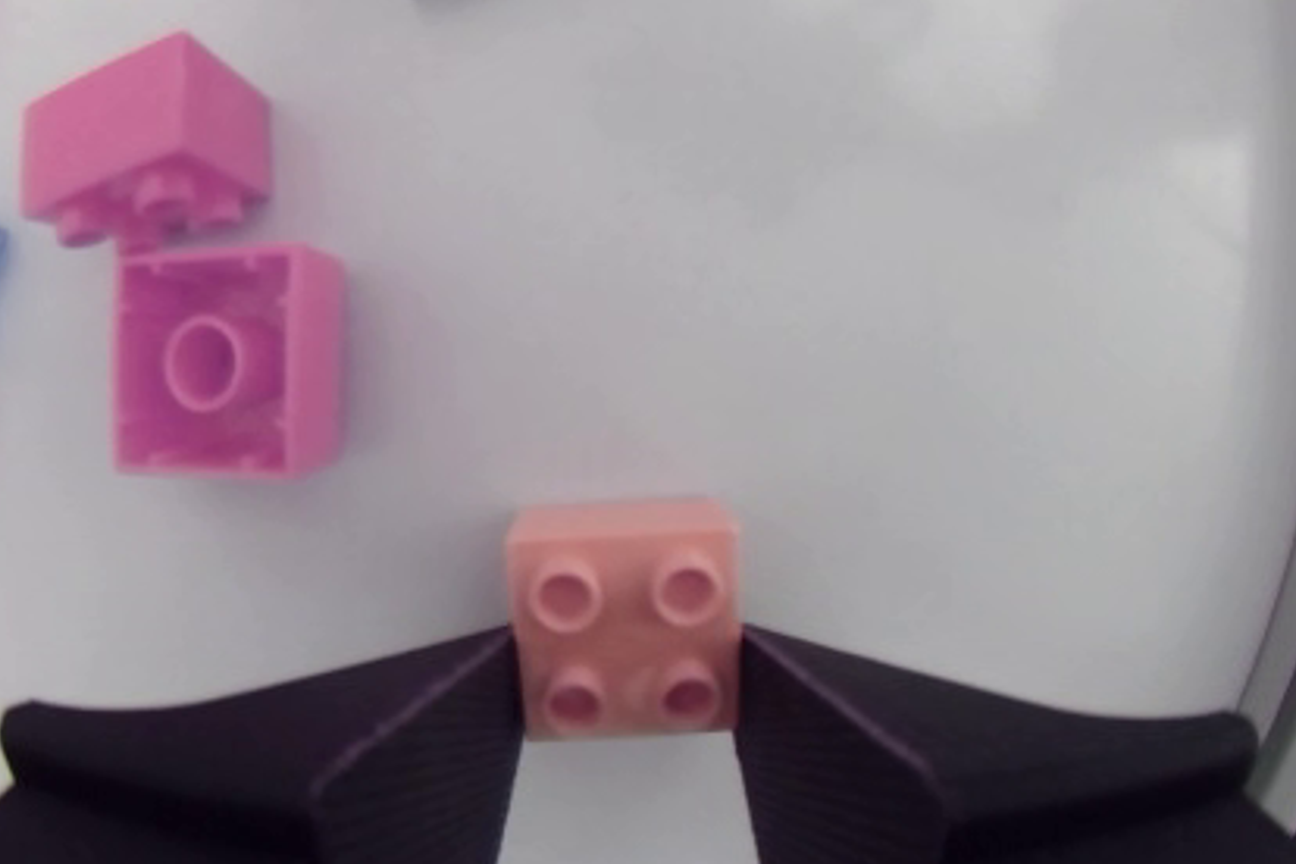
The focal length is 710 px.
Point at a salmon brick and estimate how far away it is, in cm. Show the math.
Pixel: (630, 580)
Edge pixels: (510, 622), (735, 613)
Span in the image = sqrt((735 - 510)**2 + (622 - 613)**2) = 225 px
Physical span ~ 2.9 cm
Distance from the camera = focal length * physical span / span in the image = 710 * 2.9 / 225 = 9.2 cm
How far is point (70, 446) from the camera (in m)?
0.104
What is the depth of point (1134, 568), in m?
0.122
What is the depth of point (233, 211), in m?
0.095
